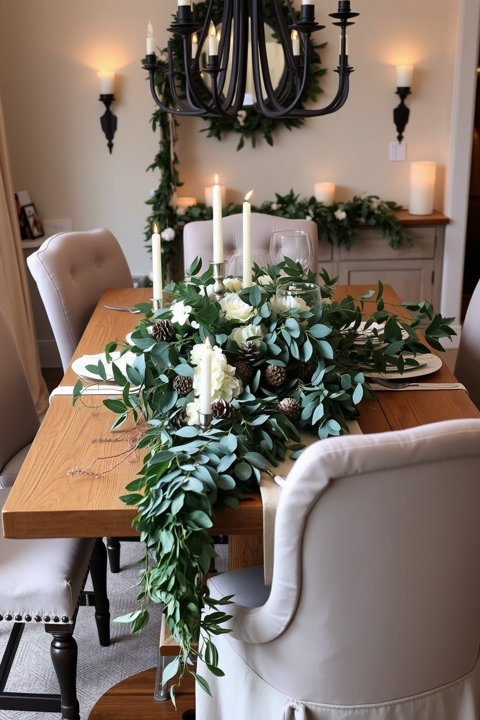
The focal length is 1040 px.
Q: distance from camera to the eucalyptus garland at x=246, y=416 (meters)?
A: 2.28 m
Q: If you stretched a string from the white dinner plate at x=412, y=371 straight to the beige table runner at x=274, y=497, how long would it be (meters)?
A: 0.80 m
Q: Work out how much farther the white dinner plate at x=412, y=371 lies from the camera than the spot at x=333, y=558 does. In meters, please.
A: 0.81 m
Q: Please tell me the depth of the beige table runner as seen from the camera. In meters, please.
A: 2.14 m
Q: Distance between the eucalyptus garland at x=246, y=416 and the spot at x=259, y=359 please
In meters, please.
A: 0.17 m
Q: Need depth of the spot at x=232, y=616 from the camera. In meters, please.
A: 2.19 m
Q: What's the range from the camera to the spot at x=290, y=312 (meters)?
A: 2.41 m
